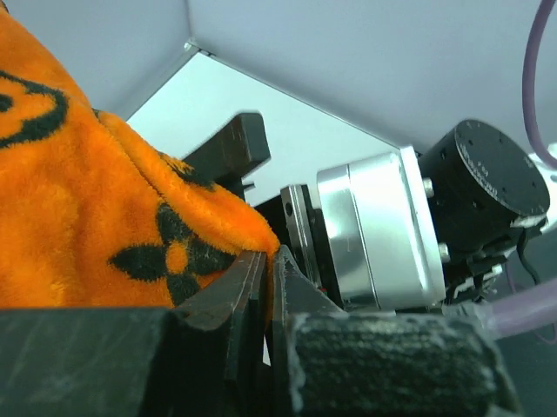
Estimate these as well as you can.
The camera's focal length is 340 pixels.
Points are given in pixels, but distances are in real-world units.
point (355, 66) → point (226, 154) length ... 68 cm
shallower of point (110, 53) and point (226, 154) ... Point (226, 154)
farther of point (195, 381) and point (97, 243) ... Point (97, 243)
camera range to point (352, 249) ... 16 cm
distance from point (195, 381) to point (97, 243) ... 11 cm
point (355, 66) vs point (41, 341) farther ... Point (355, 66)
